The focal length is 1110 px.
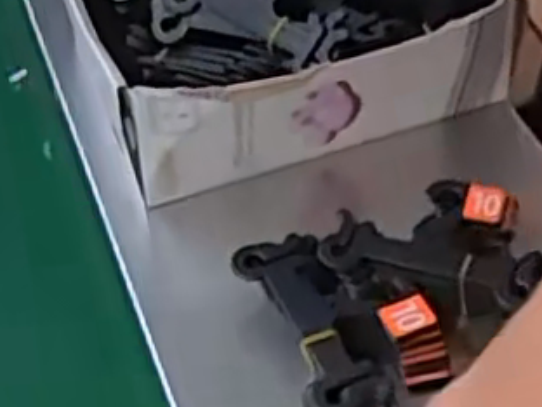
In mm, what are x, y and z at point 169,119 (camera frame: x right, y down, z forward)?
(-51, -42, 551)

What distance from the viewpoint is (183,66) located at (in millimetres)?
584

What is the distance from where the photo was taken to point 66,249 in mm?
622

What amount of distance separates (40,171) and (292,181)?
15.6 centimetres

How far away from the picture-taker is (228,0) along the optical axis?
1.953ft

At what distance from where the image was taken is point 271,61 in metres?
0.571

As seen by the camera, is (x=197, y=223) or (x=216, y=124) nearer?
(x=216, y=124)

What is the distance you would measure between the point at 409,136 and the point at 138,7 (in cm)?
16.7

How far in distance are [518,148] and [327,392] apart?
0.221 m

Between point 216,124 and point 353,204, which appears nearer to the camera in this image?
point 216,124

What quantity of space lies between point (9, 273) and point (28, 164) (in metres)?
0.085

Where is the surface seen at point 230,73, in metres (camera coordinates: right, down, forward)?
(-0.021, -0.066, 0.566)

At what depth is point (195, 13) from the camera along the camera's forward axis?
600 millimetres

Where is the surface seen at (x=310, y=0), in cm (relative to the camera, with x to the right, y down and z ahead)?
(2.0, -10.7, 59.0)

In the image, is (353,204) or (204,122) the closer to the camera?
(204,122)

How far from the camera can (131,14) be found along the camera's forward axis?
616 millimetres

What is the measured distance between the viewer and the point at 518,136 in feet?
2.103

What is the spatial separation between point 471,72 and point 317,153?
93 millimetres

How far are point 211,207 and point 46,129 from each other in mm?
129

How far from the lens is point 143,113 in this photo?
1.801ft

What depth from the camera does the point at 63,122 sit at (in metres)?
0.678
